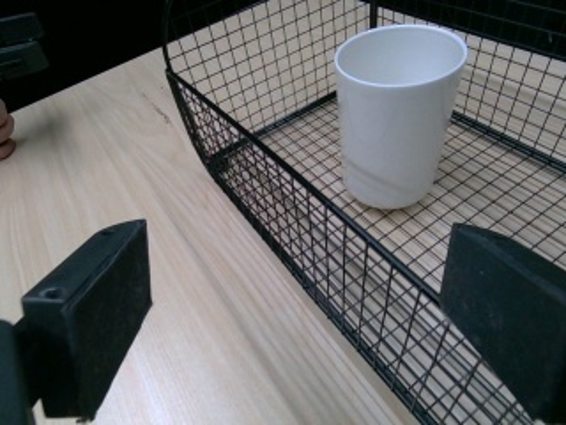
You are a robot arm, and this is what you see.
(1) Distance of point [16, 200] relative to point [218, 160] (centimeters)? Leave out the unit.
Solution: 20.9
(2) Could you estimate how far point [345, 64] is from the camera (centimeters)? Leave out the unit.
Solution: 24.8
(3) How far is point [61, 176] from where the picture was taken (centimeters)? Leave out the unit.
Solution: 37.8
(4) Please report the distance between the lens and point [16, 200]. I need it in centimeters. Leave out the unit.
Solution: 36.2
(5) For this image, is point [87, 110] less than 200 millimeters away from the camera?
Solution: No
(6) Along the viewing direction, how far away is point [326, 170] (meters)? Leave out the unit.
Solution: 0.326
